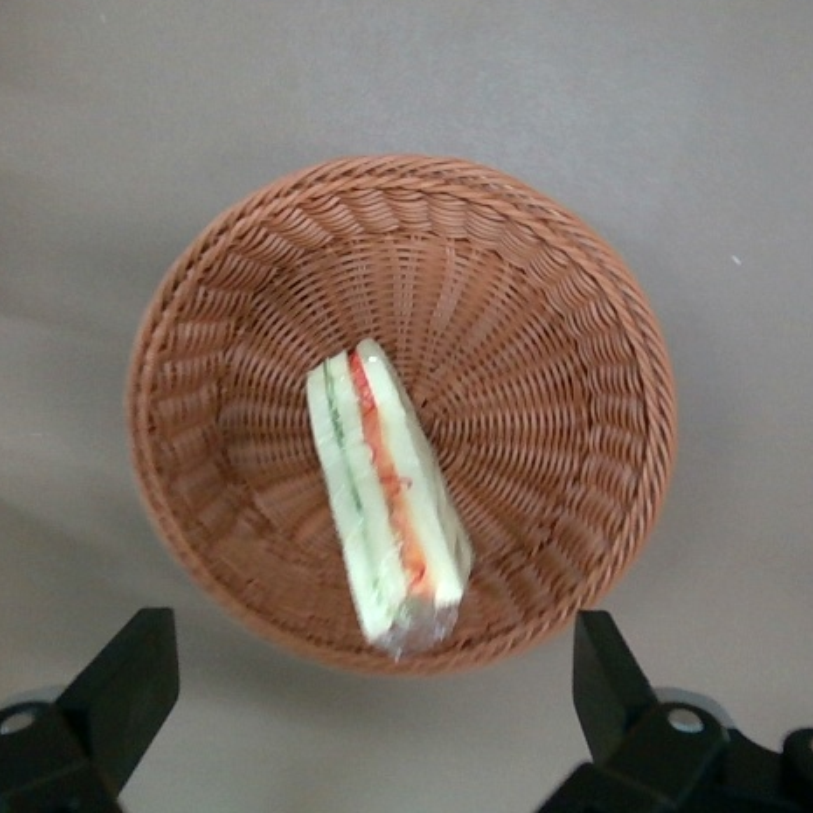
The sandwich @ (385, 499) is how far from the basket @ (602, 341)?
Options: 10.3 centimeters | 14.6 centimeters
14.6 centimeters
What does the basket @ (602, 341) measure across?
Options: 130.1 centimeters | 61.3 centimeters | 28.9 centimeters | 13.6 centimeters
28.9 centimeters
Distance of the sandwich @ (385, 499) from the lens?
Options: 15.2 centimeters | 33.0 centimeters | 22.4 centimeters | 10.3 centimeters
33.0 centimeters
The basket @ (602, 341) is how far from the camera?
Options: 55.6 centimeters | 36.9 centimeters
36.9 centimeters
